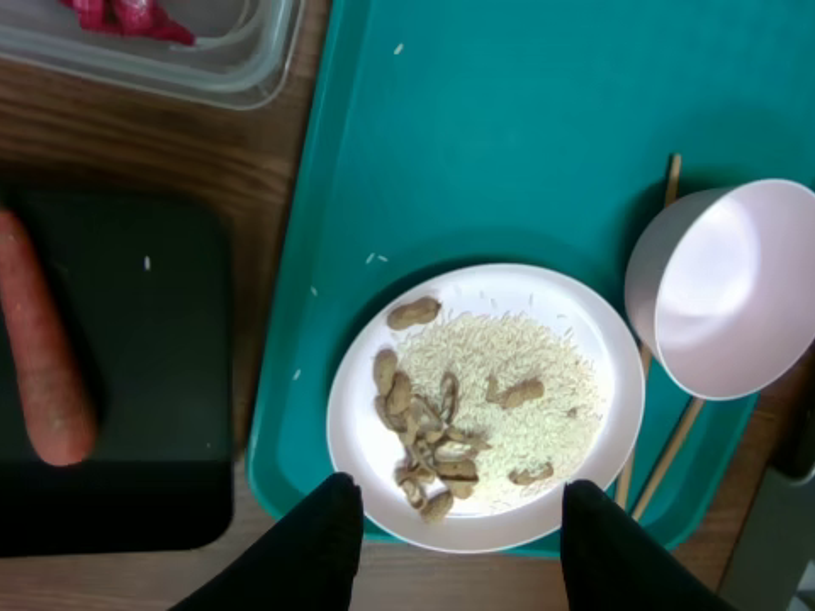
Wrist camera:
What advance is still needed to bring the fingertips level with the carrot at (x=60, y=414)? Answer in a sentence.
Measured along the approach axis, the fingertips are short of the carrot at (x=60, y=414) by 14.3 centimetres.

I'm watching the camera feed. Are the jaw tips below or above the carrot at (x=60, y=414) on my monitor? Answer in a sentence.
The jaw tips appear below the carrot at (x=60, y=414) in the image.

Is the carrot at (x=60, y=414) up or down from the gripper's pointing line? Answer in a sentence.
In the end effector's frame, the vertical direction toward the carrot at (x=60, y=414) is down.

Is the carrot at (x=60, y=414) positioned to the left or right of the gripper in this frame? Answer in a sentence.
To line up with the carrot at (x=60, y=414), the gripper must shift left.

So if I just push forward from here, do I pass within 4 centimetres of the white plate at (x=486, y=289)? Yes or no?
no

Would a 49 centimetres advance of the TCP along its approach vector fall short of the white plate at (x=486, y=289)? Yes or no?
no

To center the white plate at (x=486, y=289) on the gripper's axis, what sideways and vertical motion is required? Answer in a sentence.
To center the white plate at (x=486, y=289) on the tool axis, the gripper moves 1.3 centimetres to the right and 5.4 centimetres down.

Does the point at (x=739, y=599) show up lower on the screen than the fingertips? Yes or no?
Yes.

